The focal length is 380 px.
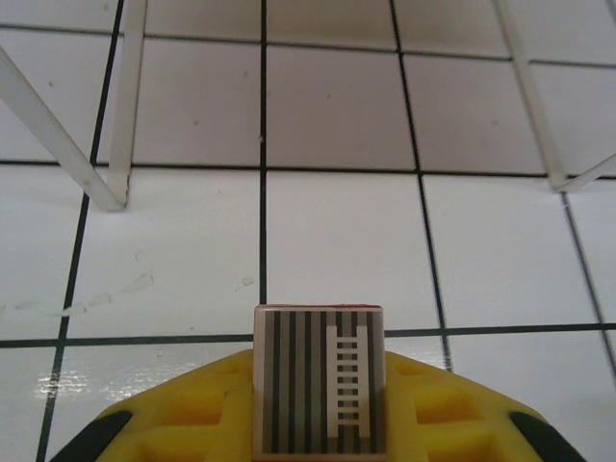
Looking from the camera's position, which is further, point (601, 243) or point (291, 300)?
point (601, 243)

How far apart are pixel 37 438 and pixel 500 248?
26.5 centimetres

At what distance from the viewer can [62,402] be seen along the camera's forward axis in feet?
0.59

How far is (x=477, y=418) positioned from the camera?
0.06 m

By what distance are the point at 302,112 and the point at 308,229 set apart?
83 mm

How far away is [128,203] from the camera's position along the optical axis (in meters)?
0.22

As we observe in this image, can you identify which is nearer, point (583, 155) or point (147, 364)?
point (147, 364)

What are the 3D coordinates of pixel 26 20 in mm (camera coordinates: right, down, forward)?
(-185, -141, 250)

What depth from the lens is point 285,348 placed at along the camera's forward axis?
0.07 m

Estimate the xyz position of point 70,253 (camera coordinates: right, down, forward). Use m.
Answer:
(-0.126, 0.011, 0.203)

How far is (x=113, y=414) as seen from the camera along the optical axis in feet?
0.21

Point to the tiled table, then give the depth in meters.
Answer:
[338, 231], 0.225 meters

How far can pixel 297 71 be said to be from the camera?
10.33 inches

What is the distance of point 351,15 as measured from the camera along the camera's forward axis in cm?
28.7

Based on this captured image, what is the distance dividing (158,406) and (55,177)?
0.20 m

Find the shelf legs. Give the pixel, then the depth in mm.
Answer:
[120,143], 226 mm

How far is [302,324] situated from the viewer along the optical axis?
0.07 meters

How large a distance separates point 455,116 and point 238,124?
150mm
